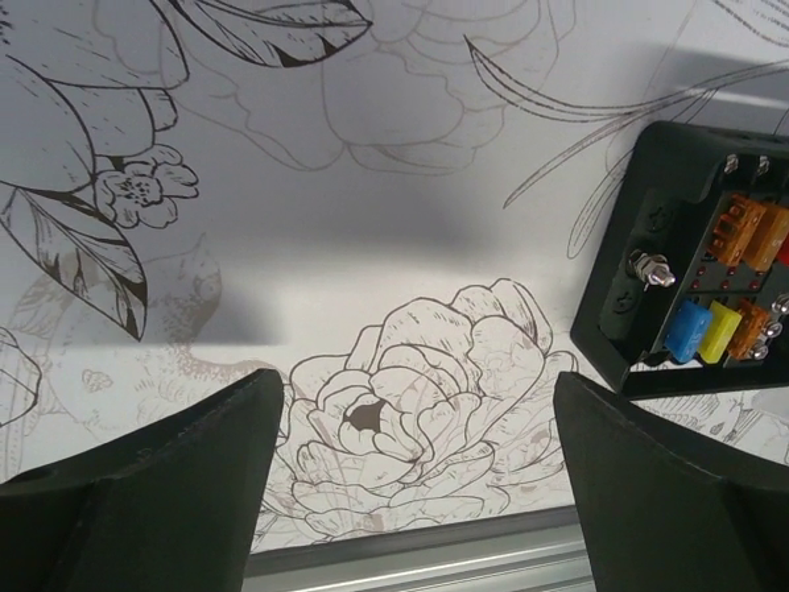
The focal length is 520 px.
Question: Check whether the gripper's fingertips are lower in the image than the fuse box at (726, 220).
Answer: yes

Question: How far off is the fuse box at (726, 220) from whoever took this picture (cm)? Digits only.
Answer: 14.9

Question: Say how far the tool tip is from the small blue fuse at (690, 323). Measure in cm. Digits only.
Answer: 9.4

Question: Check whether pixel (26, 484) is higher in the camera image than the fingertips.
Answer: no

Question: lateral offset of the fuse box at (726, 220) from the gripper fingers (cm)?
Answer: right 9.5

